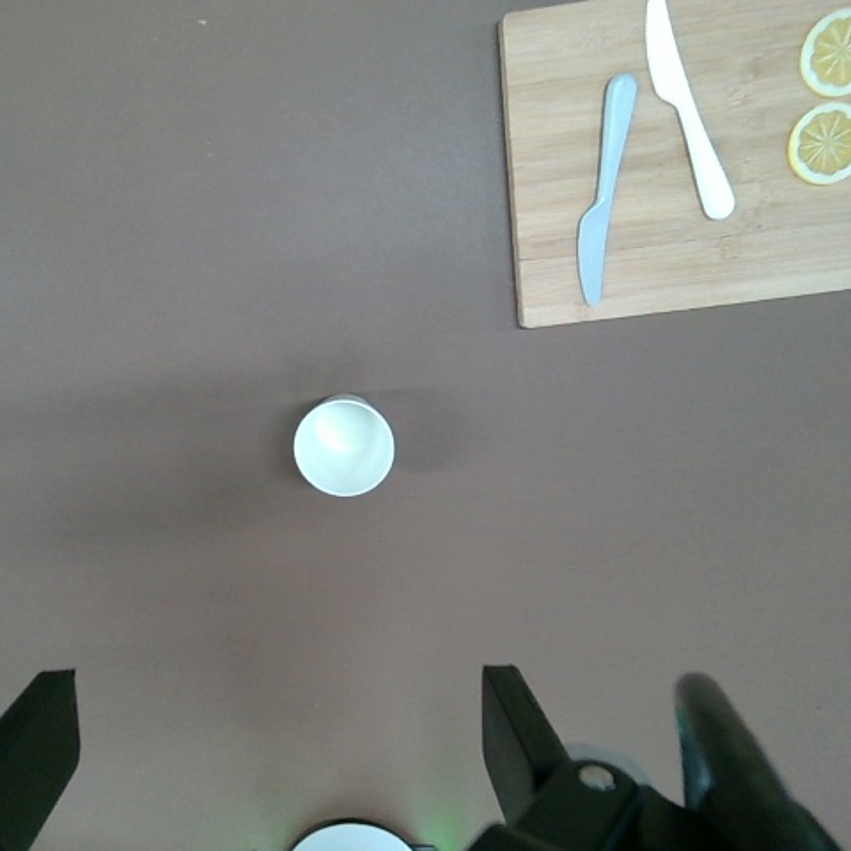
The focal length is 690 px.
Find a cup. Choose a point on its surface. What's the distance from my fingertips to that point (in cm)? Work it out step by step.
Where the fingertips would meet: at (280, 678), depth ≈ 16.4 cm
Cup: at (343, 442), depth ≈ 57.8 cm
Forward = object depth − fingertip depth = 57.8 − 16.4 = 41.4 cm
Right of the fingertips ≈ 2.6 cm
Down from the fingertips ≈ -4.8 cm
Total distance = √(forward² + right² + down²) = √(41.4² + 2.6² + (-4.8)²) = 41.8 cm
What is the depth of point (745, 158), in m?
0.54
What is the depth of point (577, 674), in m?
0.65
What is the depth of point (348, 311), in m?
0.58
